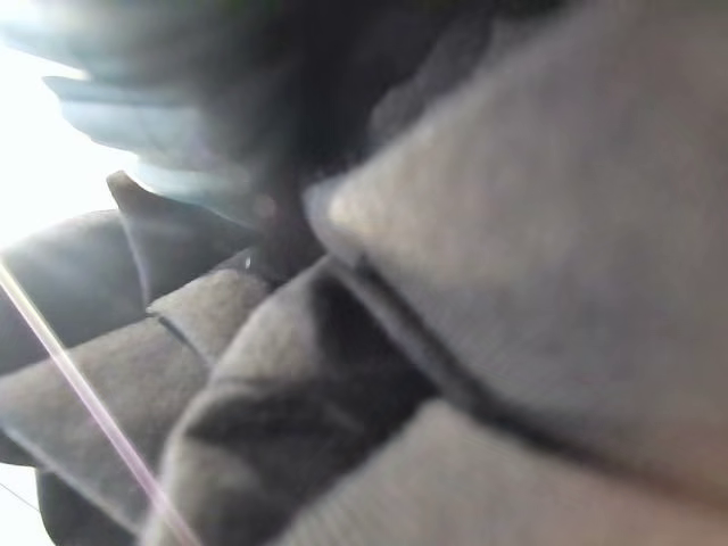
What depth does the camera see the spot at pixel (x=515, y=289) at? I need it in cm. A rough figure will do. 7
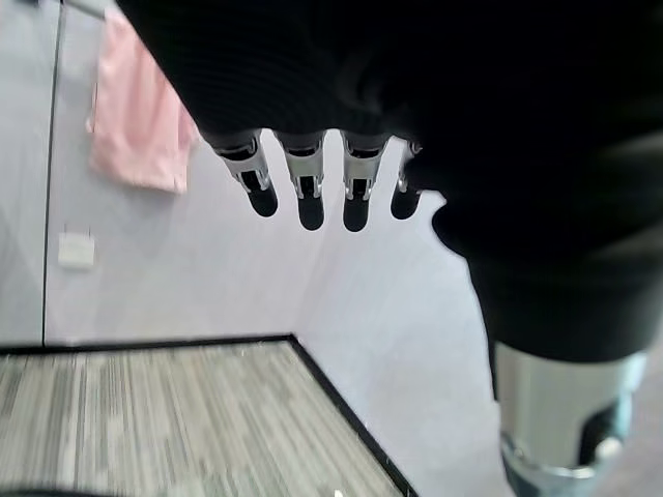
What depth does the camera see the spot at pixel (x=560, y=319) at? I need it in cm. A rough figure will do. 6
